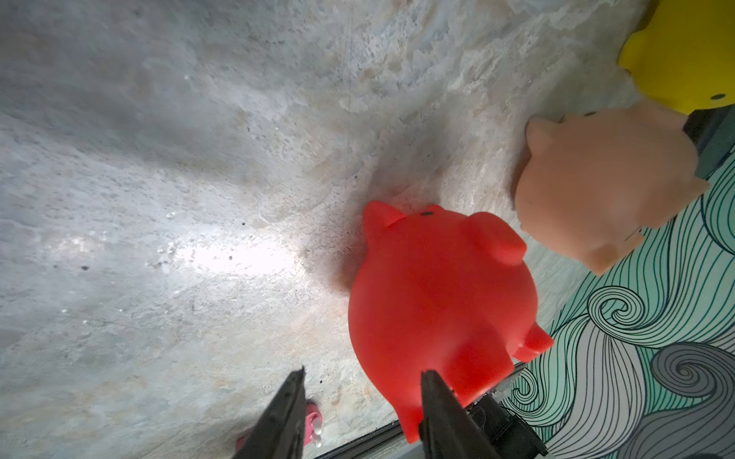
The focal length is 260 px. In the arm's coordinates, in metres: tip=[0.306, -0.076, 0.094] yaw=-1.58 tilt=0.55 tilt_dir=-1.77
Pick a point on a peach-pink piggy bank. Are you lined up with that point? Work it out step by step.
Peach-pink piggy bank: at (608, 179)
Where the gripper would land: (290, 254)
Offset right in the image ≈ 0.210 m
Offset up in the image ≈ 0.027 m
Image right, in the arm's axes = (cos(yaw), sin(yaw)) = (cos(-1.58), sin(-1.58)) = (-0.009, -1.000)
Image up, in the arm's axes = (-sin(yaw), cos(yaw)) = (1.000, -0.009)
Move = offset right · image right + offset up · image up = 0.210 · (-0.009, -1.000) + 0.027 · (1.000, -0.009) = (0.025, -0.210) m
Target = tip + move = (0.306, -0.076) + (0.025, -0.210) = (0.331, -0.286) m
Distance to move = √(0.025² + (-0.210)²) = 0.211 m
Lined up (within 0.02 m)? 0.211 ≥ 0.02, so no
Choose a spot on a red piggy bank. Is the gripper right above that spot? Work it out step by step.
Red piggy bank: at (445, 300)
Where the gripper would land: (290, 254)
Offset right in the image ≈ 0.052 m
Offset up in the image ≈ 0.002 m
Image right, in the arm's axes = (cos(yaw), sin(yaw)) = (cos(-1.58), sin(-1.58)) = (-0.009, -1.000)
Image up, in the arm's axes = (-sin(yaw), cos(yaw)) = (1.000, -0.009)
Move = offset right · image right + offset up · image up = 0.052 · (-0.009, -1.000) + 0.002 · (1.000, -0.009) = (0.002, -0.052) m
Target = tip + move = (0.306, -0.076) + (0.002, -0.052) = (0.308, -0.128) m
Distance to move = √(0.002² + (-0.052)²) = 0.052 m
Lined up (within 0.02 m)? 0.052 ≥ 0.02, so no
